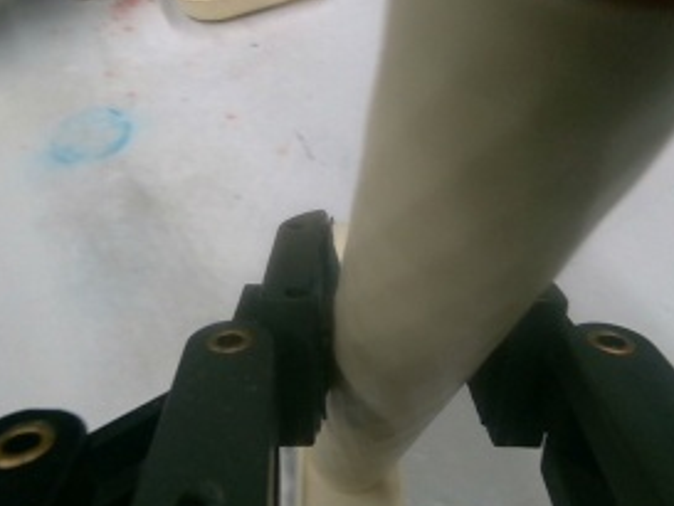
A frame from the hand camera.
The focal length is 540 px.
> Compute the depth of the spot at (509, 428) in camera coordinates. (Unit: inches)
3.2 in.
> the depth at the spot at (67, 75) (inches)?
13.8 in.
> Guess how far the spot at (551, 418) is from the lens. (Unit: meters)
0.075 m.
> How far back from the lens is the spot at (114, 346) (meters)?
0.248 m.
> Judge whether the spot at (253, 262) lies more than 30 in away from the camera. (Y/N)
N.
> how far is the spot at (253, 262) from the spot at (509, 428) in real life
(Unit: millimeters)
193 mm.
